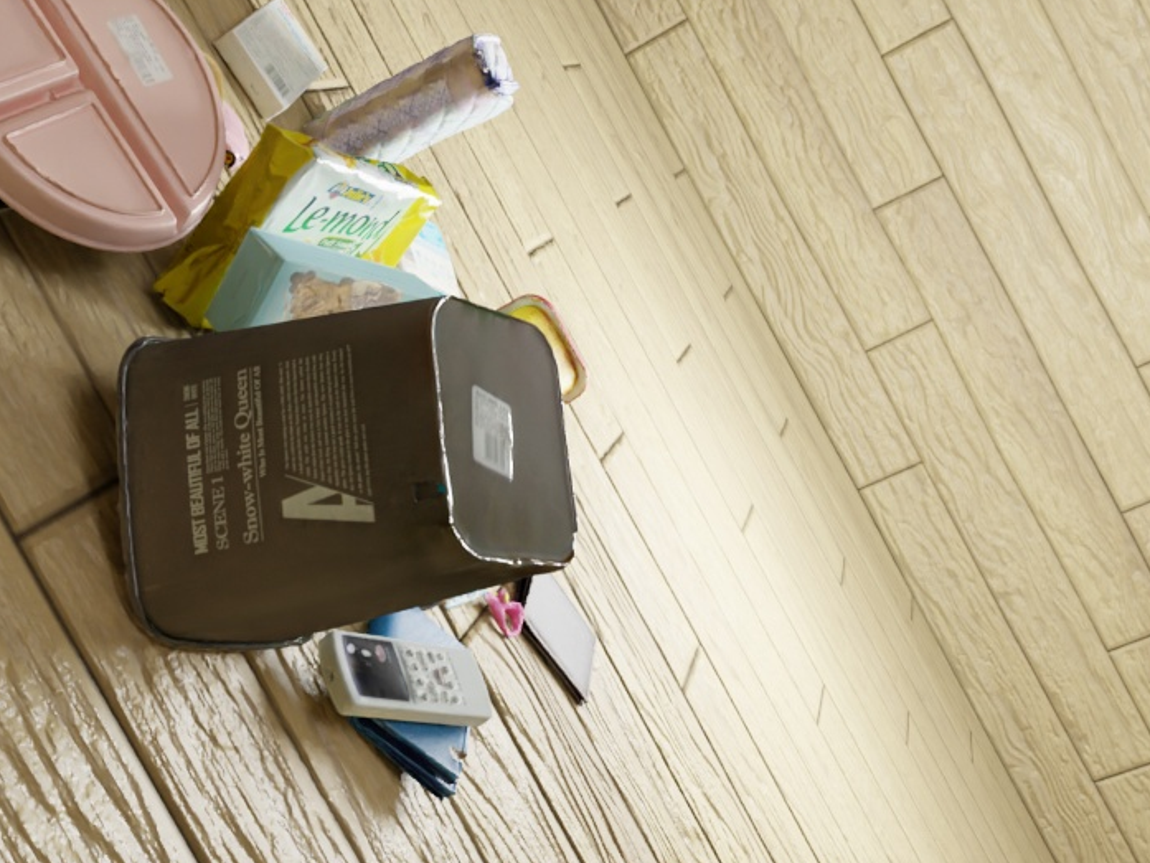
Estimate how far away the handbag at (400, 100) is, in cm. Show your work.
Opposite edges: (313, 140), (502, 45)
Physical size parallel to the image plane ≈ 20.1 cm
Apparent size = √((502 − 313)² + (140 − 45)²) = 212 px
Focal length ≈ 1510 px
Distance = focal length × physical size ÷ apparent size = 1510 × 20.1 ÷ 212 = 143.2 cm
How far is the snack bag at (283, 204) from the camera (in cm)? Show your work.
Opposite edges: (327, 149), (199, 328)
Physical size parallel to the image plane ≈ 16.7 cm
Apparent size = √((327 − 199)² + (328 − 149)²) = 220 px
Distance = focal length × physical size ÷ apparent size = 1510 × 16.7 ÷ 220 = 114.6 cm
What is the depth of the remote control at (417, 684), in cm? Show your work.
Opposite edges: (320, 672), (487, 685)
Physical size parallel to the image plane ≈ 11.6 cm
Apparent size = √((487 − 320)² + (685 − 672)²) = 168 px
Distance = focal length × physical size ÷ apparent size = 1510 × 11.6 ÷ 168 = 104.3 cm
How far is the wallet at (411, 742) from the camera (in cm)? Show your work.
Opposite edges: (388, 614), (441, 798)
Physical size parallel to the image plane ≈ 14.0 cm
Apparent size = √((441 − 388)² + (798 − 614)²) = 191 px
Distance = focal length × physical size ÷ apparent size = 1510 × 14.0 ÷ 191 = 110.7 cm
